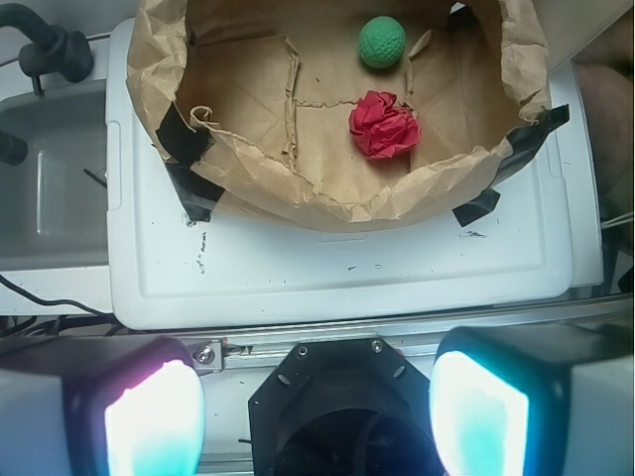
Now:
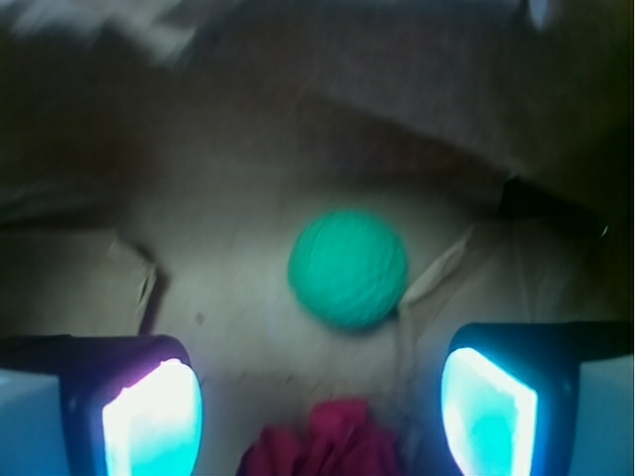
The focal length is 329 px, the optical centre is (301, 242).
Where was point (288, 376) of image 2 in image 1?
[359, 101]
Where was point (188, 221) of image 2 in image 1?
[308, 38]
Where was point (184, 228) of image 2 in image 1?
[306, 41]
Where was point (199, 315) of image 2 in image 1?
[317, 79]
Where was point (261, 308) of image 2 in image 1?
[345, 75]
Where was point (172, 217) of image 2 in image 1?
[300, 37]
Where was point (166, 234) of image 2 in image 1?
[298, 44]
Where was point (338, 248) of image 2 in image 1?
[384, 33]
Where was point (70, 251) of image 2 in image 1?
[251, 53]
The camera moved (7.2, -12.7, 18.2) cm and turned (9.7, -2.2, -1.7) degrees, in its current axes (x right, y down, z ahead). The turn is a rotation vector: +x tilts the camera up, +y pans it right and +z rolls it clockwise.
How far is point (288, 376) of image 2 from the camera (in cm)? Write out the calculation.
In image 1: (359, 101)
Lens distortion: small
Corrected for the turn = (359, 101) rotated by (-9.7, 2.2, 1.7) degrees = (372, 164)
Shift in y = 164 - 376 = -212 px
Pixels from centre = 164 - 242 = -78 px
Depth = (focal length × move down - pixels from centre × move ahead) / shift = (329 × (-12.7) - (-78) × 18.2) / (-212) = (-4178.3 - (-1419.6)) / (-212) = -2758.7 / (-212) = 13.0 cm
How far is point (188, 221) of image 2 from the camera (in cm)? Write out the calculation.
In image 1: (308, 38)
Lens distortion: too large to triangulate
Depth ≈ 14.0 cm
